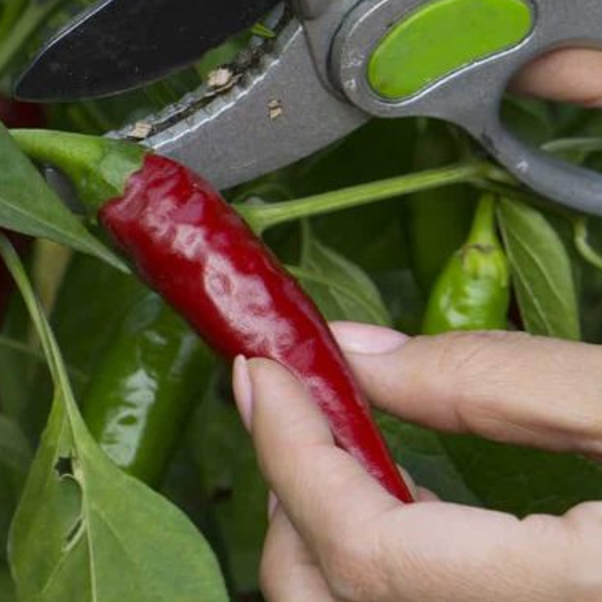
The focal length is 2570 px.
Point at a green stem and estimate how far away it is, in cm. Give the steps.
Position in the image: (365, 194)
Opposite edges: (244, 218), (503, 172)
Size in pixels = sqrt((503 - 244)^2 + (218 - 172)^2) = 263 px
True size: about 6.2 cm
Depth = focal length * true size / size in pixels = 2570 * 6.2 / 263 = 60.6 cm
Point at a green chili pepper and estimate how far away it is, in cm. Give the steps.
Position in the image: (148, 388)
Opposite edges: (128, 473), (165, 305)
Size in pixels = sqrt((165 - 128)^2 + (473 - 305)^2) = 172 px
True size: about 4.0 cm
Depth = focal length * true size / size in pixels = 2570 * 4.0 / 172 = 59.8 cm
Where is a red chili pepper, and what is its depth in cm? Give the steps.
Position in the image: (218, 277)
Opposite edges: (21, 132), (410, 497)
Size in pixels = sqrt((410 - 21)^2 + (497 - 132)^2) = 533 px
True size: about 11.3 cm
Depth = focal length * true size / size in pixels = 2570 * 11.3 / 533 = 54.5 cm
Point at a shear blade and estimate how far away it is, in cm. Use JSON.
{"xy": [160, 20], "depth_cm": 55.8}
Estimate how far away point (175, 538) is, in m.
0.521
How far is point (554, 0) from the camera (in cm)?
58.1
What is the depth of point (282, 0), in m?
0.573
